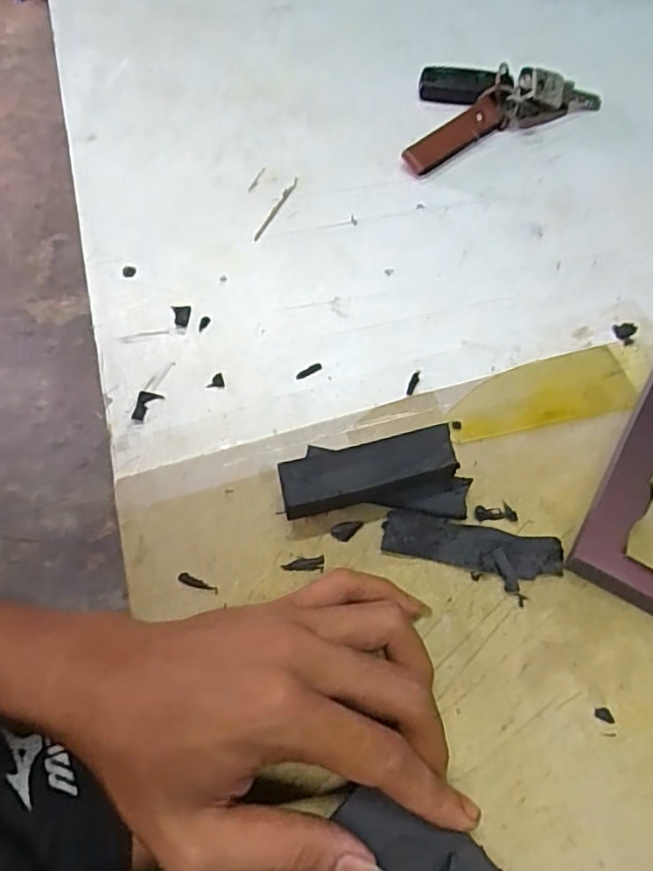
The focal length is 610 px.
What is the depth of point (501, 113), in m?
0.414
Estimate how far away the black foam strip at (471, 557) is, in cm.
28.8
